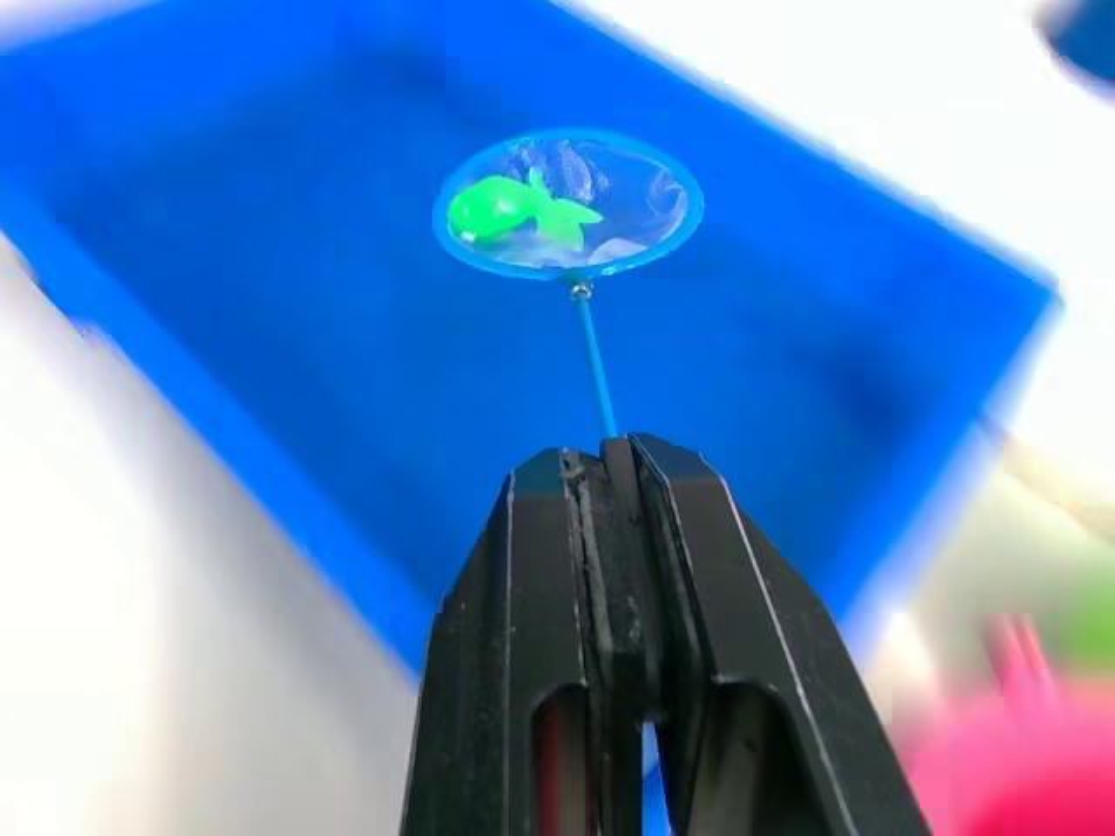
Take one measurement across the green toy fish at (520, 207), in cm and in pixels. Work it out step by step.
Physical span: about 4.6 cm
Edges: (452, 203), (598, 212)
Apparent span = sqrt((598 - 452)^2 + (212 - 203)^2) = 146 px
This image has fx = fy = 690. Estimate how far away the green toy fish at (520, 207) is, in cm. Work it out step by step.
Depth = focal length * physical span / apparent span = 690 * 4.6 / 146 = 21.7 cm
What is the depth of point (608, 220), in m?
0.212
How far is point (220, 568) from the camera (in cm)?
21.2
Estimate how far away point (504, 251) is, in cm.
19.7
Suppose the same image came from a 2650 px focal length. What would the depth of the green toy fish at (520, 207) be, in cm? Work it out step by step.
Depth = focal length * physical span / apparent span = 2650 * 4.6 / 146 = 83.5 cm
